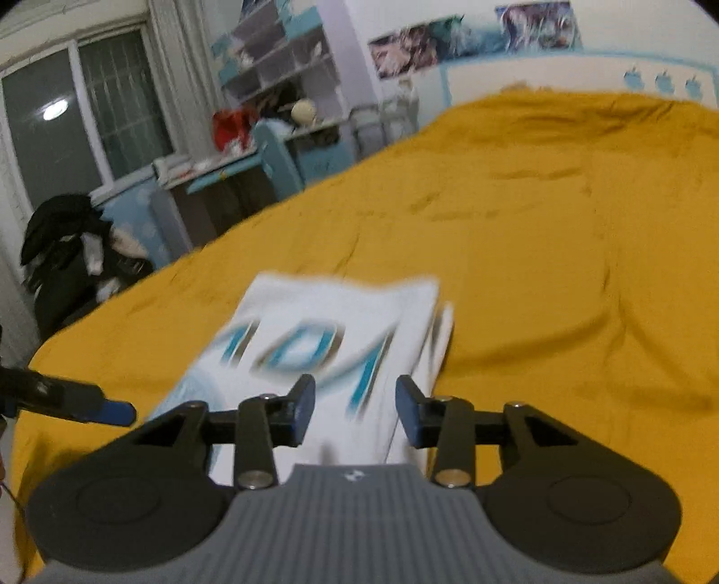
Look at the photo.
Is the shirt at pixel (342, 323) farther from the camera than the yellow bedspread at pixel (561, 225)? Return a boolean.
False

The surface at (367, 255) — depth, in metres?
It's roughly 0.473 metres from the lens.

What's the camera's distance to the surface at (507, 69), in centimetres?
The surface at (507, 69) sits about 132.1 centimetres away.

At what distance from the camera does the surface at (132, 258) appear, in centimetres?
It's about 161.0 centimetres away.

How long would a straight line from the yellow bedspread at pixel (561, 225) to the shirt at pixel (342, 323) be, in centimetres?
approx 34.8 centimetres

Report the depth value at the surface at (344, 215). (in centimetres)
The surface at (344, 215) sits about 67.2 centimetres away.

